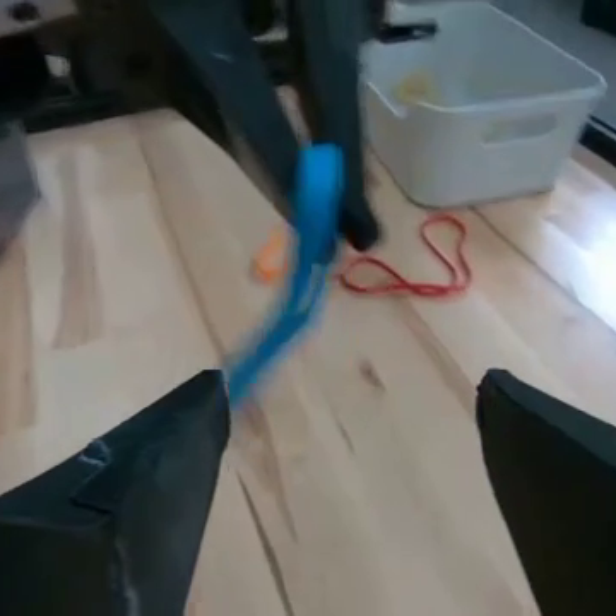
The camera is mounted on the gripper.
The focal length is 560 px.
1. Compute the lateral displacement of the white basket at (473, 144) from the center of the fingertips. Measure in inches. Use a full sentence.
With respect to the gripper tips, the lateral displacement of the white basket is 3.9 inches to the right.
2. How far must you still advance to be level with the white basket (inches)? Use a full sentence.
The forward offset of the white basket from the gripper's fingertips along the gripper's axis is 11.3 inches.
